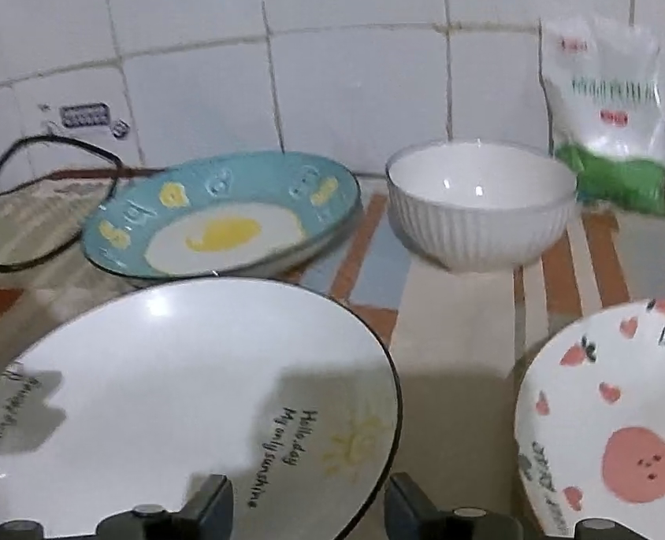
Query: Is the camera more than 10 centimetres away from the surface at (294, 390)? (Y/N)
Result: Y
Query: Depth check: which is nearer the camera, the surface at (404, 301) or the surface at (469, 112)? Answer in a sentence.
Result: The surface at (404, 301) is in front.
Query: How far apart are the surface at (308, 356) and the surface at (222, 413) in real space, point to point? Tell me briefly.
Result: 4.7 centimetres
